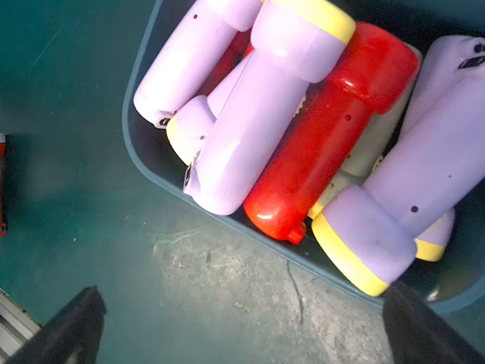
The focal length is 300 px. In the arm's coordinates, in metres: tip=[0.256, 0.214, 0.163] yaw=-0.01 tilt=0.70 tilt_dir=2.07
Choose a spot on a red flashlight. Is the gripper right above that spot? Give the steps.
Red flashlight: at (374, 73)
Going straight down, the gripper lands at: (297, 258)
Error right in the image ≈ 0.043 m
Error up in the image ≈ 0.092 m
Image right, in the arm's axes = (cos(yaw), sin(yaw)) = (cos(-0.01), sin(-0.01)) = (1.000, -0.010)
Image up, in the arm's axes = (-sin(yaw), cos(yaw)) = (0.010, 1.000)
Move = error right × image right + error up × image up = 0.043 × (1.000, -0.010) + 0.092 × (0.010, 1.000) = (0.044, 0.092) m
Target = tip + move = (0.256, 0.214) + (0.044, 0.092) = (0.300, 0.306) m
Length of the move = √(0.044² + 0.092²) = 0.102 m
Lined up (within 0.02 m)? 0.102 ≥ 0.02, so no
